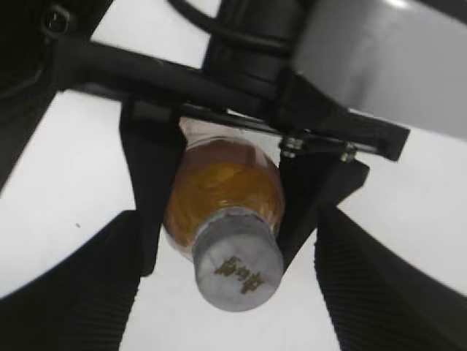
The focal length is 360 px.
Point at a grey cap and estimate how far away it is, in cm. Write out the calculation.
Location: (237, 256)
Edge pixels: (231, 207), (244, 310)
Apparent size = sqrt((244 - 231)^2 + (310 - 207)^2) = 104 px
Physical size ≈ 3.6 cm
Distance = focal length * physical size / apparent size = 360 * 3.6 / 104 = 12.5 cm
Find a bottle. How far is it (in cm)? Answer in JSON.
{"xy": [224, 212], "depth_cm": 13.4}
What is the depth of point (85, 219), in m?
0.32
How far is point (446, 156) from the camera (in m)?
0.39
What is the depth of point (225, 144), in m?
0.17
